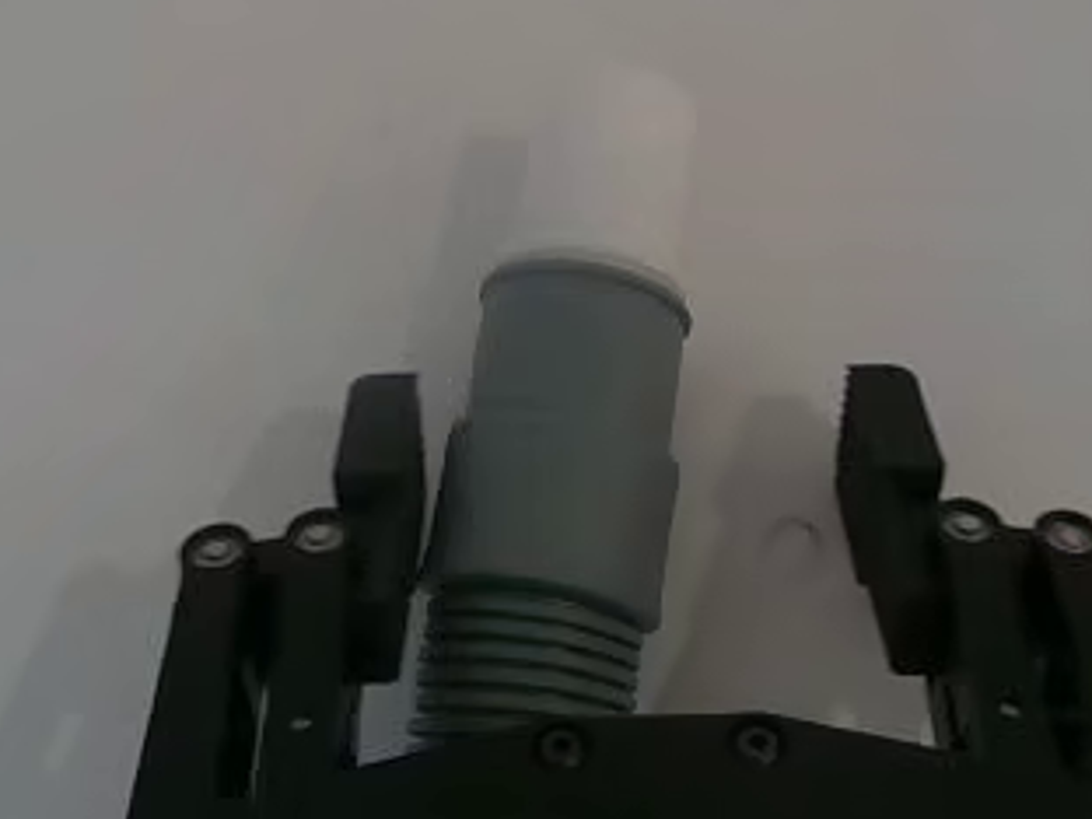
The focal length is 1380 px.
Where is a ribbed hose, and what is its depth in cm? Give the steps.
Pixel: (509, 652)
Edges: (421, 661), (638, 661)
Apparent size = 638 - 421 = 217 px
True size: about 2.3 cm
Distance = focal length * true size / apparent size = 1380 * 2.3 / 217 = 14.6 cm
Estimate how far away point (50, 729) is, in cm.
15.7
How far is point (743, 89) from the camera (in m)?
0.18
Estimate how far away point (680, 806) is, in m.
0.10
